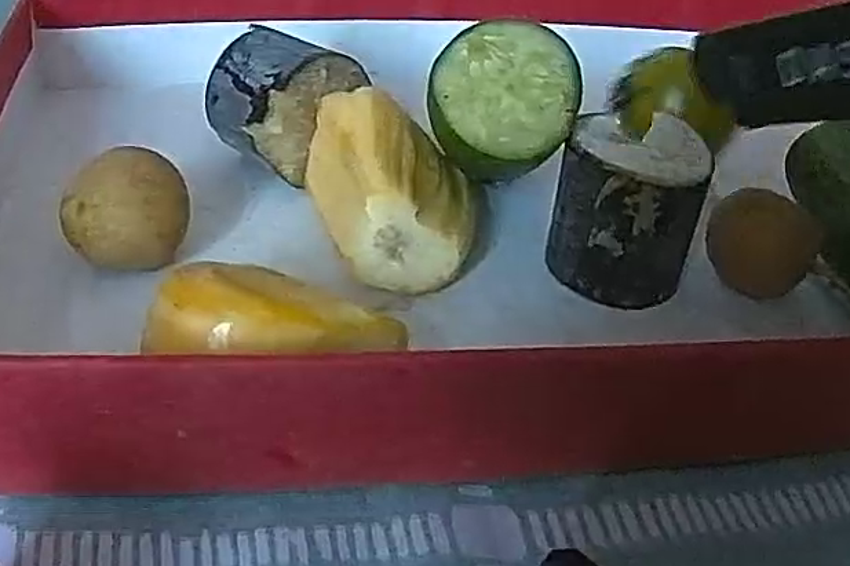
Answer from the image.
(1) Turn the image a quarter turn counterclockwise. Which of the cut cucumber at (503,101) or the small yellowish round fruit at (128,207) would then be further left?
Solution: the cut cucumber
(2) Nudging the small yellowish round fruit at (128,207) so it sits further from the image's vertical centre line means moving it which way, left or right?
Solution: left
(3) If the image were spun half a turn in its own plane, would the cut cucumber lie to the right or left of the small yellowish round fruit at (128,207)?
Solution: left
